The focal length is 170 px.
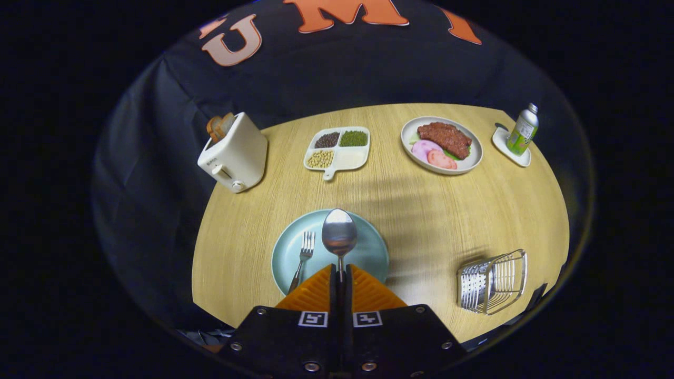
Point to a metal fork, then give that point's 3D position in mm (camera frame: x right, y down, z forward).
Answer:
(303, 259), at (-71, 135, 298)

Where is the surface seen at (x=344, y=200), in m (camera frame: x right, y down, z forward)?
(0.006, 0.011, 0.359)

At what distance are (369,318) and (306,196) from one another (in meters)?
0.352

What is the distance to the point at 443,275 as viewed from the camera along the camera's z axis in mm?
225

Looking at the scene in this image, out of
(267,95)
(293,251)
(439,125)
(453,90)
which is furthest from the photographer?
(267,95)

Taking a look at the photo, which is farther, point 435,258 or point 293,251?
point 293,251

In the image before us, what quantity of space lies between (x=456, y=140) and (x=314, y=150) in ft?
1.216

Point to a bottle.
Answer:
(523, 130)

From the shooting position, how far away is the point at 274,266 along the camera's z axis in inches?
11.14

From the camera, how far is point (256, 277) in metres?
0.307

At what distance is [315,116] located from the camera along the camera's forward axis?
60.8 centimetres

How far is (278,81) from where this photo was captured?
50.3 centimetres

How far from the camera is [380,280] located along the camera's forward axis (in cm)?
23.2

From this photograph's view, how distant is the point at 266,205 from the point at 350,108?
52.7cm

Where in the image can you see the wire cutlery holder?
(493, 281)

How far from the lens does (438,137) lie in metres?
0.346

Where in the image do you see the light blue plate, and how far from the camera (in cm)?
[368, 252], 27.6 cm

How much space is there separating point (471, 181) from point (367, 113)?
1.361 ft

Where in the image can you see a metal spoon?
[339,235]

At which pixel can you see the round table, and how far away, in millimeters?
[421,210], 299 millimeters

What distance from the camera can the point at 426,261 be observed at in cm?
24.9

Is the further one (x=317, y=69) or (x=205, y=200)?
(x=205, y=200)

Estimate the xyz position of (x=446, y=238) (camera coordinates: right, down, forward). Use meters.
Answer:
(0.187, 0.086, 0.258)
